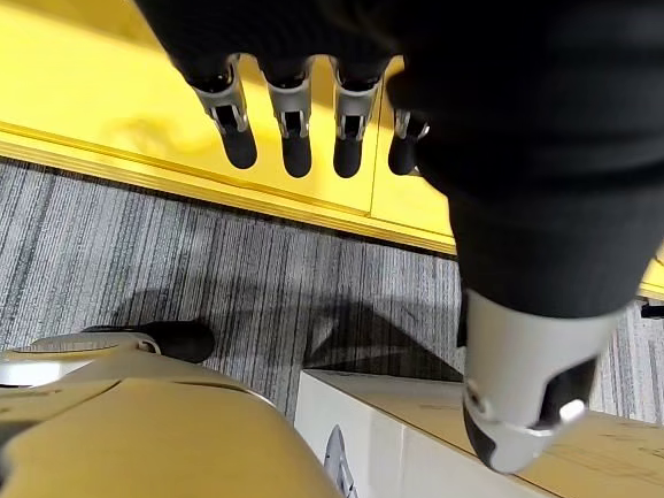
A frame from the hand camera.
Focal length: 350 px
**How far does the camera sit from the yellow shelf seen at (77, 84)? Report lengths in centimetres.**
34.7

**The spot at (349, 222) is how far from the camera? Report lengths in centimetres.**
43.5

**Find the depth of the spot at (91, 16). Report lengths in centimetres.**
36.1

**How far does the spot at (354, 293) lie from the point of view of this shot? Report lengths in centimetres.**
61.4

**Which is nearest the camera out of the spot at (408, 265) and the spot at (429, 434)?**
spot at (429, 434)

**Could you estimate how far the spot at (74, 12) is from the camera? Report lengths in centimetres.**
35.7

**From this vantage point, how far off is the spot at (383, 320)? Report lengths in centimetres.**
62.0

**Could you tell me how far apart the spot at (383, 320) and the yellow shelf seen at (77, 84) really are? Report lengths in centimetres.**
52.4

